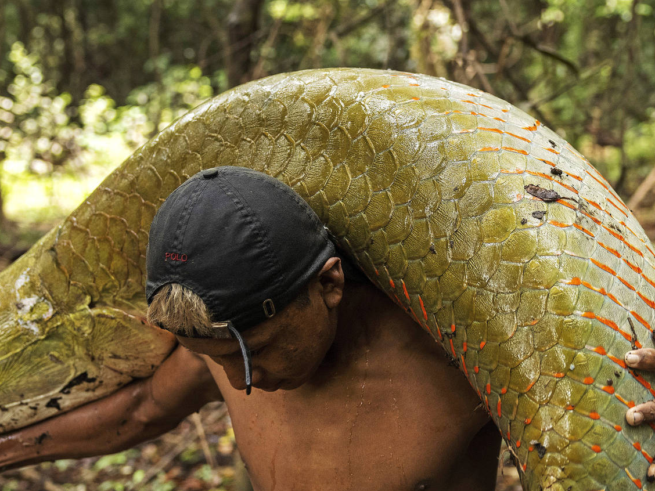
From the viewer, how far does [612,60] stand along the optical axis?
3232 mm

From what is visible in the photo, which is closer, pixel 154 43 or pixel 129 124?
pixel 154 43

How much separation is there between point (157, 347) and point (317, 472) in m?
0.47

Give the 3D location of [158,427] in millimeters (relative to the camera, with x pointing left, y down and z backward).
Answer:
(343, 376, -1876)

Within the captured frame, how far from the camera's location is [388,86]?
1443 mm

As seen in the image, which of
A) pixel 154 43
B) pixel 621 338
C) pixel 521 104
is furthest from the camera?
pixel 154 43

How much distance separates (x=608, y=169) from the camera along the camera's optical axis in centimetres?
866

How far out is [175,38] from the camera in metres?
18.2

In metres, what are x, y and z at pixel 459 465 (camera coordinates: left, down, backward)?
(-0.23, 0.38, -1.50)

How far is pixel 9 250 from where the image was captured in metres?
5.83

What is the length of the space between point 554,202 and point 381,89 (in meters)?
0.35

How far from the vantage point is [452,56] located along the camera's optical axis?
271cm

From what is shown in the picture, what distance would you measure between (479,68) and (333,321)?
1.40 metres

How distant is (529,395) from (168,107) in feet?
24.1

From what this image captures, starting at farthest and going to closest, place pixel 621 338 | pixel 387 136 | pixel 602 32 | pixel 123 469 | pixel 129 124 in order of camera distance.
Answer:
pixel 129 124 → pixel 602 32 → pixel 123 469 → pixel 387 136 → pixel 621 338

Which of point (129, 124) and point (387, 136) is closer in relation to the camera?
point (387, 136)

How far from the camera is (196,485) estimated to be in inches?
177

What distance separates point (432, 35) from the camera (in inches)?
140

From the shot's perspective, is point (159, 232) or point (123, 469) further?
point (123, 469)

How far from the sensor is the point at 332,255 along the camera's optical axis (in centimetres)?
137

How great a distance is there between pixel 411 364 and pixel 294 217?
13.4 inches

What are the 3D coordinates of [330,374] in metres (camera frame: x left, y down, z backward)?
(-0.01, 0.22, -1.48)

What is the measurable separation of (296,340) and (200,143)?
1.47 feet
